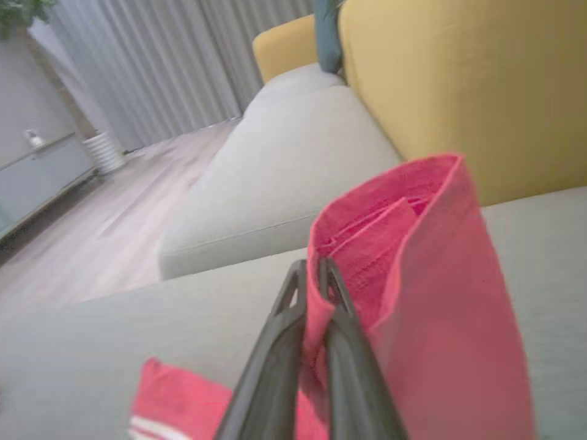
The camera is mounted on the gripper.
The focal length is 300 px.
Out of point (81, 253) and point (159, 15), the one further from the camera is point (159, 15).
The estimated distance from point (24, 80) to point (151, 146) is 1.28 meters.
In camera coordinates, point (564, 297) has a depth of 0.22 meters.
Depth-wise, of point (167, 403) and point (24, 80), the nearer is point (167, 403).
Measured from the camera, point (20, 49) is 2.80 meters away.
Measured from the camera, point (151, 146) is 3.82 meters away.
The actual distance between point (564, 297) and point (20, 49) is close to 4.03 meters.
